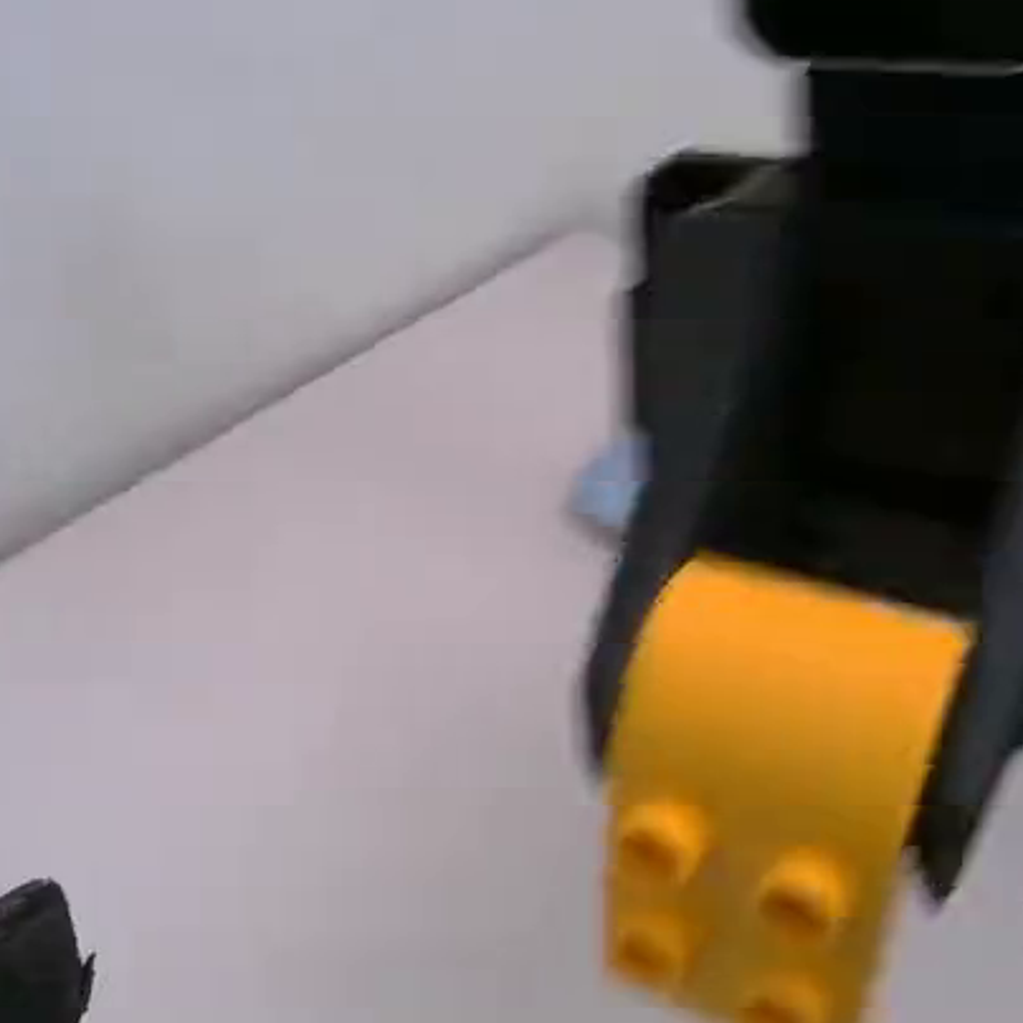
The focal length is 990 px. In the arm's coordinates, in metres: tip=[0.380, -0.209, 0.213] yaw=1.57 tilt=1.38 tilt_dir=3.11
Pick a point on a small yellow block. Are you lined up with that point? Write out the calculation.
Small yellow block: pixel (771, 728)
Going straight down, the gripper lands: below the image
Error right in the image ≈ 0.018 m
Error up in the image ≈ 0.013 m
Image right, in the arm's axes = (cos(yaw), sin(yaw)) = (cos(1.57), sin(1.57)) = (0.001, 1.000)
Image up, in the arm's axes = (-sin(yaw), cos(yaw)) = (-1.000, 0.001)
Move = error right · image right + error up · image up = 0.018 · (0.001, 1.000) + 0.013 · (-1.000, 0.001) = (-0.013, 0.018) m
New position = tip + move = (0.380, -0.209) + (-0.013, 0.018) = (0.367, -0.191) m
Length of the move = √((-0.013)² + 0.018²) = 0.022 m
Lined up (within 0.02 m)? 0.022 ≥ 0.02, so no
